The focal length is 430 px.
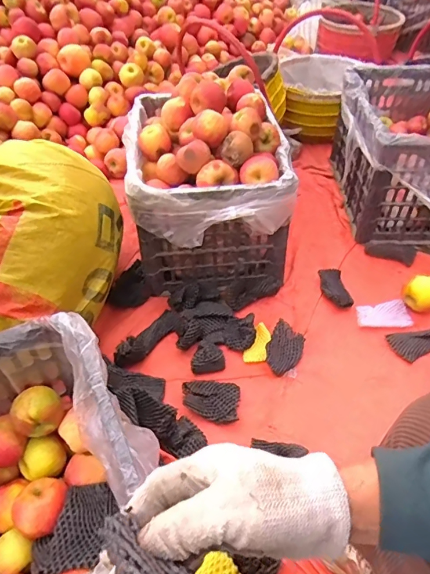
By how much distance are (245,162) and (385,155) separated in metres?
0.356

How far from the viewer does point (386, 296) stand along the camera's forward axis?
3.347ft

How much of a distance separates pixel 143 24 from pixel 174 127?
1.184m

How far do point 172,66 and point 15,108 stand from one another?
0.659m

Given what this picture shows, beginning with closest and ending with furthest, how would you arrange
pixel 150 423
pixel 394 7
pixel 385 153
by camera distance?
1. pixel 150 423
2. pixel 385 153
3. pixel 394 7

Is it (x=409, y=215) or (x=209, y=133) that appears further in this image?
(x=409, y=215)

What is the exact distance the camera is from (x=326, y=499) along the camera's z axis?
9.31 inches

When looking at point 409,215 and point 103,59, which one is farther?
point 103,59

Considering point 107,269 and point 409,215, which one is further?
point 409,215

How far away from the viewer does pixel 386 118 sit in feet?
4.505

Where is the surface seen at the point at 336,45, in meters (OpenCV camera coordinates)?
(0.581, -1.151, 2.032)

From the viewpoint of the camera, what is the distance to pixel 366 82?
132.3 centimetres

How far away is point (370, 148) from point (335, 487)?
972 mm

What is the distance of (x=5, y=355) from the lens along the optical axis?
59.7 centimetres

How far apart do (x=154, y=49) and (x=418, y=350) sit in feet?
4.926

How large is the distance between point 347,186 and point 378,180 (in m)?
0.281

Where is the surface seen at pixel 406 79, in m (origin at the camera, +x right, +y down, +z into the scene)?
(0.607, -0.655, 1.350)

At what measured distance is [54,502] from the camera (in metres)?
0.604

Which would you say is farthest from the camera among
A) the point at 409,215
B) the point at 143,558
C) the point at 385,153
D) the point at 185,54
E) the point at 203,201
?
the point at 185,54

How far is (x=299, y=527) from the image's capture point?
0.233 meters

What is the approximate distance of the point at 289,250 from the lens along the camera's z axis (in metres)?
1.172

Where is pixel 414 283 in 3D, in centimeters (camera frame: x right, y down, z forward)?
(45.5, -0.9, 97.5)

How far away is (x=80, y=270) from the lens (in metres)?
0.809
